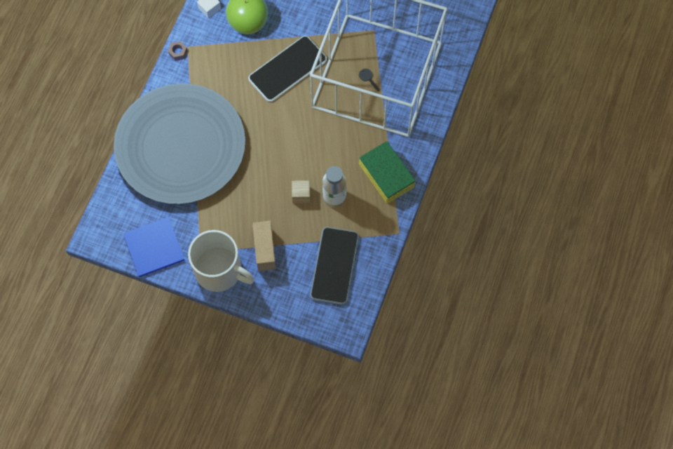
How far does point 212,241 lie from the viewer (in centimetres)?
214.8

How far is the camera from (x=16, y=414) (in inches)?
107.43

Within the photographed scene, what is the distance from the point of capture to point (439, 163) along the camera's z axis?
115.91 inches

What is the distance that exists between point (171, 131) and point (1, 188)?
2.760 ft

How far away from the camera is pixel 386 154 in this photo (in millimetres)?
2213

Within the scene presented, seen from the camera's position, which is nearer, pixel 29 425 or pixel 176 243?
pixel 176 243

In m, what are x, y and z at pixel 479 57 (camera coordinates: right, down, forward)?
(0.371, -0.431, 3.045)

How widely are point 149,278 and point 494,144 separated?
1.128 m

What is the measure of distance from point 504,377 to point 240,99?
0.958 metres

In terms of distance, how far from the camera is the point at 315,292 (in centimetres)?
214.6

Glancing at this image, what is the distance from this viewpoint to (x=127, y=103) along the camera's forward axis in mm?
3002

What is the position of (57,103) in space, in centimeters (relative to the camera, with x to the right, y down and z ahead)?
(-71.1, -30.8, 300.2)

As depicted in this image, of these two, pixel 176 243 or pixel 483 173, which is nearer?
pixel 176 243

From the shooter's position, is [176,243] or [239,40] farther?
[239,40]

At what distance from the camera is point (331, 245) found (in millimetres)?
2178

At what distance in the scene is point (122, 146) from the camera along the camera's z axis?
88.05 inches

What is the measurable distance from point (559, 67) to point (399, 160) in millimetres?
987
